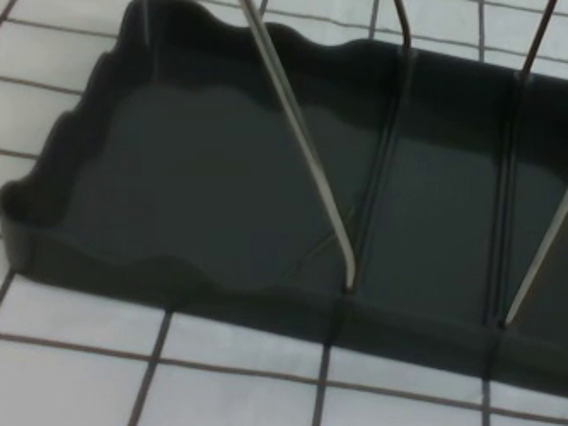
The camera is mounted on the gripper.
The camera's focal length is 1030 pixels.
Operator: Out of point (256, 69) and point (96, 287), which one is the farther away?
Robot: point (256, 69)
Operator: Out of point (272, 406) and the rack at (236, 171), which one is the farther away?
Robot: the rack at (236, 171)
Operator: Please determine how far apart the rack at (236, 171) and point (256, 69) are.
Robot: 6.2 cm
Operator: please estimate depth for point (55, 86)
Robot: 39.7 cm
